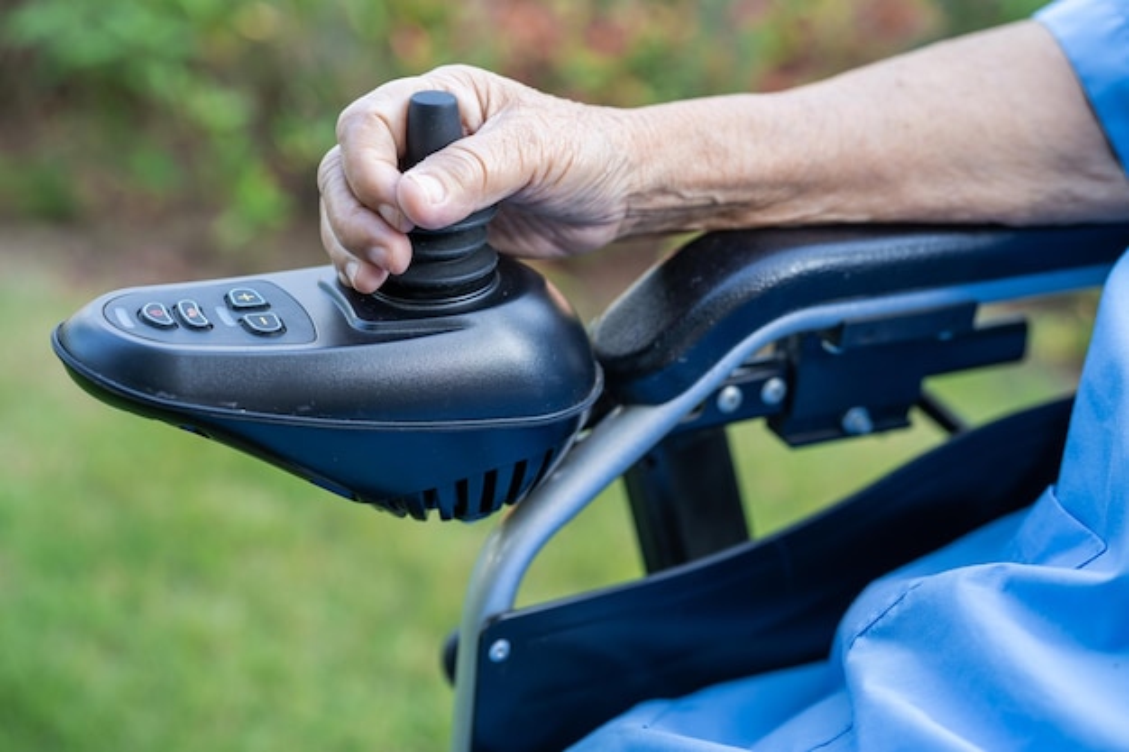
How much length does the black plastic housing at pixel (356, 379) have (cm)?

17.4 centimetres

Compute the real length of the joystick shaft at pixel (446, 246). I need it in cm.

7.0 centimetres

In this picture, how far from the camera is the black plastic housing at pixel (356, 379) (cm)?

66.8 centimetres

